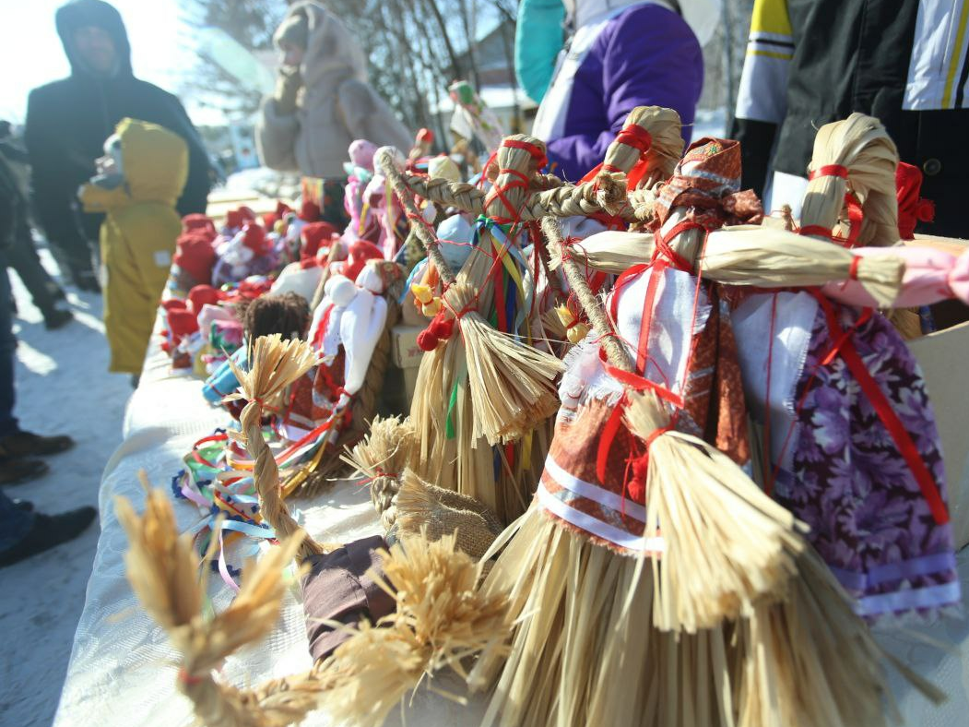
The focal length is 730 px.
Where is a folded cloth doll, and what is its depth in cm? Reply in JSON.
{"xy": [360, 196], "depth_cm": 92.4}
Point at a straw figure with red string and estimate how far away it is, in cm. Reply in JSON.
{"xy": [842, 370], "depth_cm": 35.2}
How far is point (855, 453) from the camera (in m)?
0.36
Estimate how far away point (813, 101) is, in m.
0.67
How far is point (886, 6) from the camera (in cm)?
59.0
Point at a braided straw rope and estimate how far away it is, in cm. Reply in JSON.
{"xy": [260, 394], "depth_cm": 46.2}
